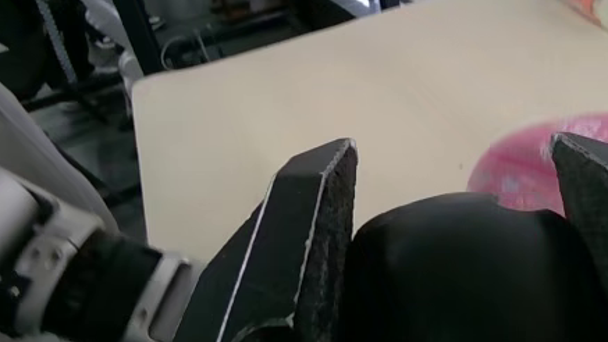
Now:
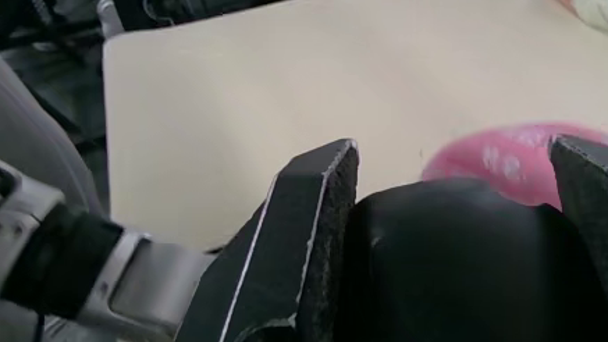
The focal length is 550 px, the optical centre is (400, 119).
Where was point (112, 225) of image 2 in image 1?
[150, 251]
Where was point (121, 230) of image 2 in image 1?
[160, 255]
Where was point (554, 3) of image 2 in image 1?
[576, 16]
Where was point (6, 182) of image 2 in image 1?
[43, 210]
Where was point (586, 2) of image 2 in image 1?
out of view
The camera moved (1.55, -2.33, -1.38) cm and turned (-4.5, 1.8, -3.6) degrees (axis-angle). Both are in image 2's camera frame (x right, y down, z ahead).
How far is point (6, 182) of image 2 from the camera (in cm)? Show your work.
Match in image 1: (43, 210)
Lens distortion: too large to triangulate
Depth by eye ≈ 30.3 cm
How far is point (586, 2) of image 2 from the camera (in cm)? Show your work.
Match in image 1: out of view, so can't triangulate
Depth by eye ≈ 68.2 cm
